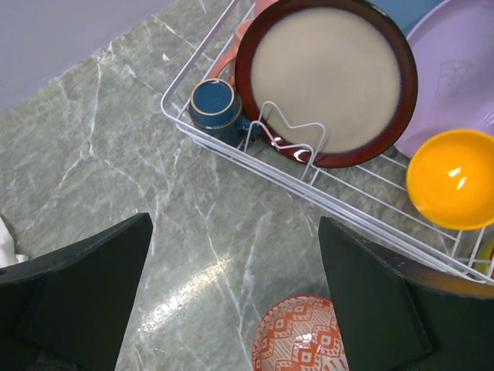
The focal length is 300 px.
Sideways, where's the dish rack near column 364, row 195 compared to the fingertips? right: 16.6 centimeters
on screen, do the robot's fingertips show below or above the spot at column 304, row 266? above
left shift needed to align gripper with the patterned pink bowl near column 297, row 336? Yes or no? no
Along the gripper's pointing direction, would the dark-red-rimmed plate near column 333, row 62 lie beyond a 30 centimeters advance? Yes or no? no
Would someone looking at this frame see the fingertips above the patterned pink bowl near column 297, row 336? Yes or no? yes
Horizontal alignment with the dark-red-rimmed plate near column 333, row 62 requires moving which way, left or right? right
